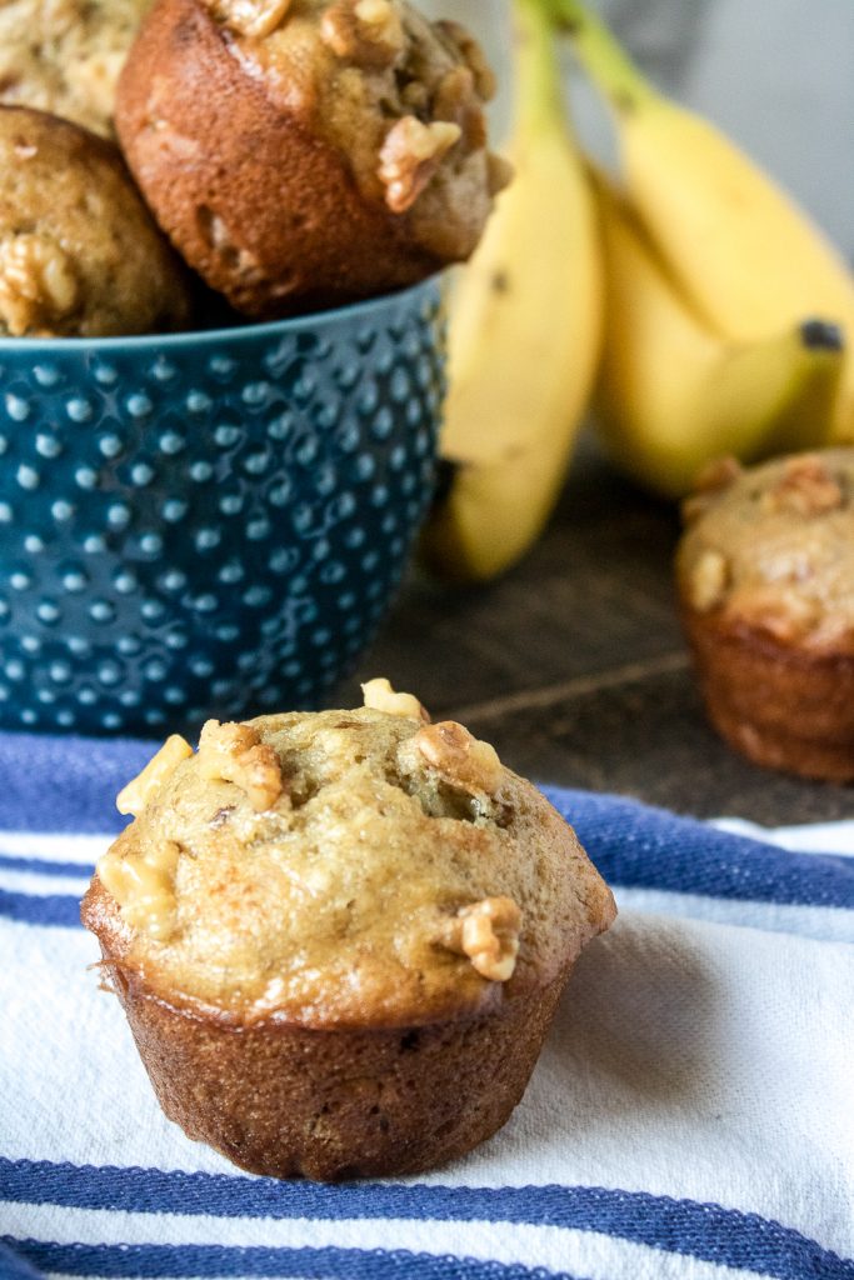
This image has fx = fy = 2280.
What distance is the muffin in foreground located at column 339, row 935 from the camera at? I need it in cm. Tell me briefly.
31.0 cm, roughly.
Could you tell me whether the muffin in foreground located at column 339, row 935 would fit into a gap 6 cm wide?
No
What's the physical length of the chopped walnut located at column 145, row 888? I need it in cm. Answer in a sentence.
My estimate is 1.3 cm.
